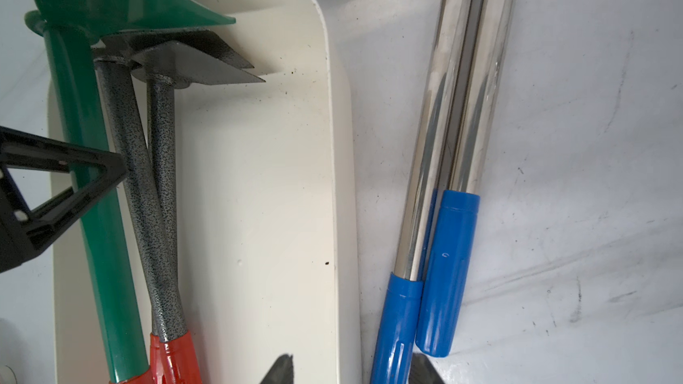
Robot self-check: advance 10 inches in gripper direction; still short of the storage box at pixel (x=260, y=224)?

No

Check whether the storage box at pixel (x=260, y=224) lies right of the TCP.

No

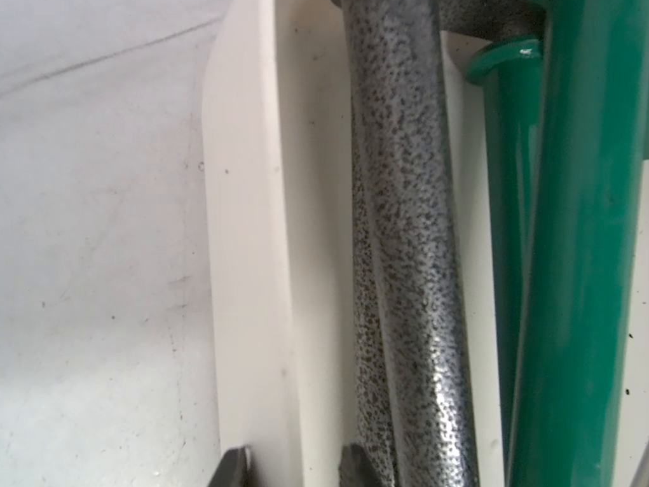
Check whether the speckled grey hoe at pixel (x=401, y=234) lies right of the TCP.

Yes

